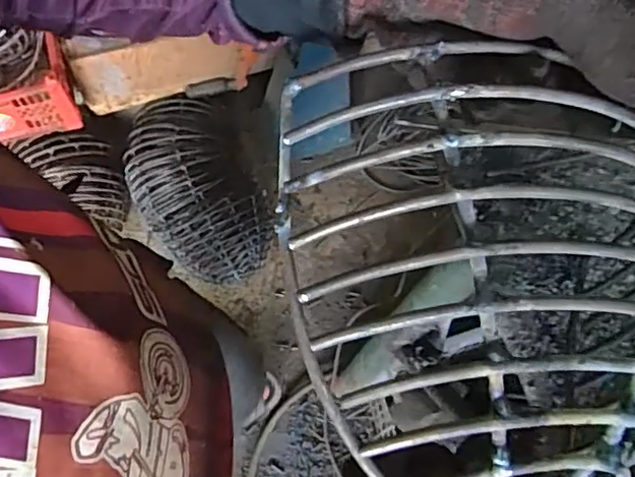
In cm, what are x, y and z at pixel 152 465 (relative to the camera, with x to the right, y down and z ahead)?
(-7.0, 9.7, 25.5)

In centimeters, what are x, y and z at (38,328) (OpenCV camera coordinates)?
(-10.8, 3.5, 23.0)

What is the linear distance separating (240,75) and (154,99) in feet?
0.669

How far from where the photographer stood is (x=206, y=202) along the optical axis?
1.235 m

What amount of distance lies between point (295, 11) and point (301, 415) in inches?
42.20

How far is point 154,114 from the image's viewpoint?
139.3 cm

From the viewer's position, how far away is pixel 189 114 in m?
1.403

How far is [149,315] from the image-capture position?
0.283 meters

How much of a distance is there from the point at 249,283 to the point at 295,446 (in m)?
0.360

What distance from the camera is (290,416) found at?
123.7 centimetres

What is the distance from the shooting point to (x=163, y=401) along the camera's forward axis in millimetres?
268

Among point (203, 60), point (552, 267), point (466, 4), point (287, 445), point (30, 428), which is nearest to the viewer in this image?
point (30, 428)

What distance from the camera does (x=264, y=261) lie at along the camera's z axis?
1.316m

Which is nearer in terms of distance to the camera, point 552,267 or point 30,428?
point 30,428

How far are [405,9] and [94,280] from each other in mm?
175

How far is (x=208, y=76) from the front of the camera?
1.399 metres

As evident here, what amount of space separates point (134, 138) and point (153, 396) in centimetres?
115.4

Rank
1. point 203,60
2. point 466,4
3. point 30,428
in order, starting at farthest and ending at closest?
point 203,60 → point 466,4 → point 30,428

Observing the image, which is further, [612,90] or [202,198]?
[202,198]

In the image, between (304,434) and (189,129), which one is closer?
(304,434)

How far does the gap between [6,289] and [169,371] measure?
84 mm

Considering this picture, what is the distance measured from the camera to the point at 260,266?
1.303 meters

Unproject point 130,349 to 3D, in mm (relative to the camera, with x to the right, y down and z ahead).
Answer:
(-78, 46, 252)
